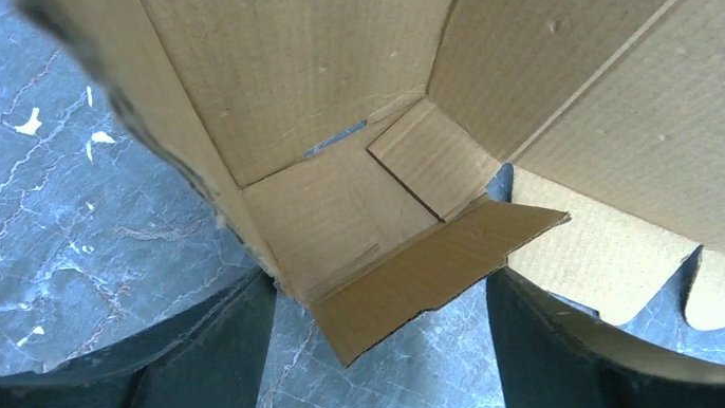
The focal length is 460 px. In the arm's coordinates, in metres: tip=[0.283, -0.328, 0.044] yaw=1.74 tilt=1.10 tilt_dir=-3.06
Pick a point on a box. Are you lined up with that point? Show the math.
Box: at (619, 76)
Where the gripper would land if lowered straight down: (369, 280)
Gap right in the image ≈ 0.064 m
Gap up in the image ≈ 0.054 m
Image right, in the arm's axes = (cos(yaw), sin(yaw)) = (cos(1.74), sin(1.74)) = (-0.168, 0.986)
Image up, in the arm's axes = (-sin(yaw), cos(yaw)) = (-0.986, -0.168)
Move = gap right × image right + gap up × image up = 0.064 × (-0.168, 0.986) + 0.054 × (-0.986, -0.168) = (-0.064, 0.054) m
New position = tip + move = (0.283, -0.328) + (-0.064, 0.054) = (0.219, -0.274) m
Distance to move = √((-0.064)² + 0.054²) = 0.084 m
Lined up (within 0.02 m)? 0.084 ≥ 0.02, so no
